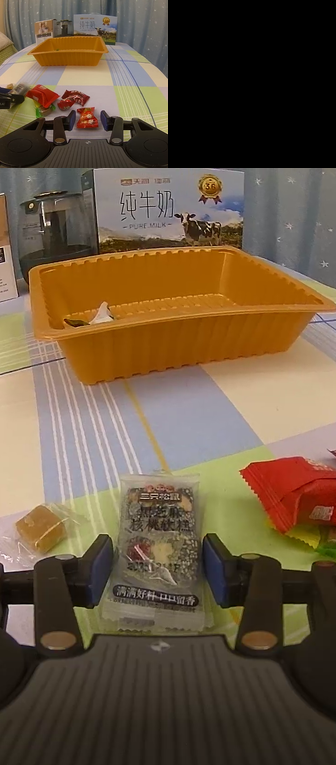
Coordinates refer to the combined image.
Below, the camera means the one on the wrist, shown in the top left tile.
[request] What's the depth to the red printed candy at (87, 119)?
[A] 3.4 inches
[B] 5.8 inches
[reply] [B] 5.8 inches
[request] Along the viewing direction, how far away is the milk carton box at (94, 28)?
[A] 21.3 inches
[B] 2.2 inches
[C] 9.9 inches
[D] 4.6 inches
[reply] [A] 21.3 inches
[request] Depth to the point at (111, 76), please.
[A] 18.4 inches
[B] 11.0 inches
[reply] [B] 11.0 inches
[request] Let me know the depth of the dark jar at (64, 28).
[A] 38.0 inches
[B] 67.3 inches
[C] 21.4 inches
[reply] [C] 21.4 inches
